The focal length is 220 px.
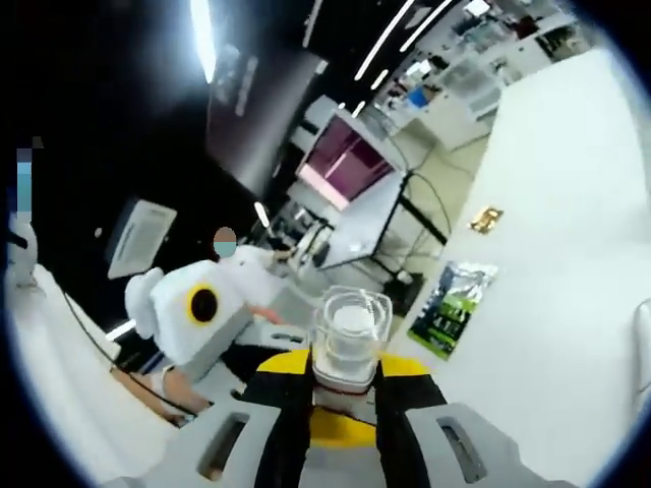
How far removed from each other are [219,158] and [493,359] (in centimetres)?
100.0

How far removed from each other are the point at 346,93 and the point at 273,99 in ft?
14.882

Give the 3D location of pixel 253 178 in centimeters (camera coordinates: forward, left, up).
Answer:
(71.9, 31.7, 28.4)

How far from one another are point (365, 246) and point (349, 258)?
0.054 metres

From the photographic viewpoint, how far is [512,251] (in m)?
0.250

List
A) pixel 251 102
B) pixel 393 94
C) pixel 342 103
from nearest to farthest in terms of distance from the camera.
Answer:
pixel 251 102
pixel 393 94
pixel 342 103

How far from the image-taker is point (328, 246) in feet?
2.277

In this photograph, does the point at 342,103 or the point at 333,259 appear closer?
the point at 333,259

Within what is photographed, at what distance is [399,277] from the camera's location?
155.0 centimetres

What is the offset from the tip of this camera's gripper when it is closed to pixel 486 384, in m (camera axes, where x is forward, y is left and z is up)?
(0.044, -0.159, -0.095)

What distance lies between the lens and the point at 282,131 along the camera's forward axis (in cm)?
49.2

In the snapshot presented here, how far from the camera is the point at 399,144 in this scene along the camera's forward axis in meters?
2.955

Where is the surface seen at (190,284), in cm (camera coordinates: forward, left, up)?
(10.9, 9.1, -1.8)

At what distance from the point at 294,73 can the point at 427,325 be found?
560mm

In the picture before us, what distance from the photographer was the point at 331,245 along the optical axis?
68.9 cm

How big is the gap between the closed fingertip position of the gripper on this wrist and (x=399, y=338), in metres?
0.278

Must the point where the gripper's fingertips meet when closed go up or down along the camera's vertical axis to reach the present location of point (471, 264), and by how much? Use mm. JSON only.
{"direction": "up", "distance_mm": 38}

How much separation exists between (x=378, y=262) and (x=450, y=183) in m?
1.273

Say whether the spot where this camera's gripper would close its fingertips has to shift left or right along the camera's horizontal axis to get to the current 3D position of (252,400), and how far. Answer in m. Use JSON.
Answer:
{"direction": "left", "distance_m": 0.040}

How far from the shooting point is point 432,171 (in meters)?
2.615

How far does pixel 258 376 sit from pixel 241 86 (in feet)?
2.082

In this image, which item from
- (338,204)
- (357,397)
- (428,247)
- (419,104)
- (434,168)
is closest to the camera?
(357,397)

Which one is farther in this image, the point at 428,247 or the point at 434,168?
the point at 434,168

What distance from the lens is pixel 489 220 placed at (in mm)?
331

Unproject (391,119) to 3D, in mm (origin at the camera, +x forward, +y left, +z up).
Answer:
(2694, -774, 2023)

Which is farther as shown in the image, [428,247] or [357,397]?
[428,247]

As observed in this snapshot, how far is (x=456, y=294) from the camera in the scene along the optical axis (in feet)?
1.015
